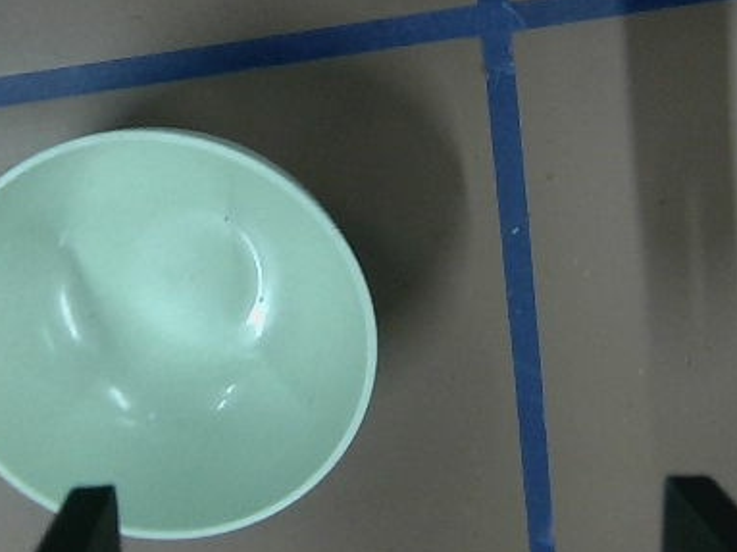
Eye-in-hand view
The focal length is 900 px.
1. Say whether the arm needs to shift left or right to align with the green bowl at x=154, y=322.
For the green bowl at x=154, y=322, it's left.
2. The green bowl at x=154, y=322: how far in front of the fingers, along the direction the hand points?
Approximately 16.3 cm.
